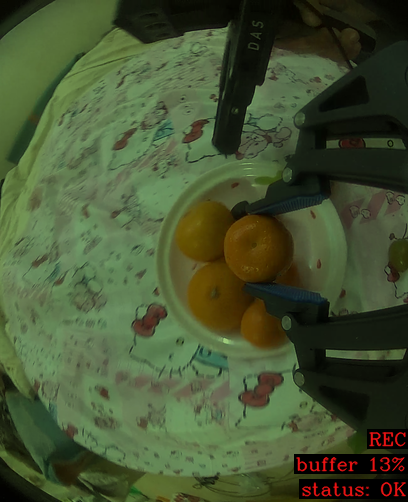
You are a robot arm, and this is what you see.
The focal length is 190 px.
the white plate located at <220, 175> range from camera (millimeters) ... 206
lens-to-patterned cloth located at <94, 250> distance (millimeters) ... 285
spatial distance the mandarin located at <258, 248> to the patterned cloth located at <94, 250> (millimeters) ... 277
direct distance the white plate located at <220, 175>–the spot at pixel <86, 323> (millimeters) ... 309
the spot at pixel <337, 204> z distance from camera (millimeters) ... 163
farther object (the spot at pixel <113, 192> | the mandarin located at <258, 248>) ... spot at pixel <113, 192>
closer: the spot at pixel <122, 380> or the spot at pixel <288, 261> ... spot at pixel <288, 261>
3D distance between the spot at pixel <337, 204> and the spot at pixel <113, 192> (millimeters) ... 323
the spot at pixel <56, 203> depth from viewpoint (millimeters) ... 350
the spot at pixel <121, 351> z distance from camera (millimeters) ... 230
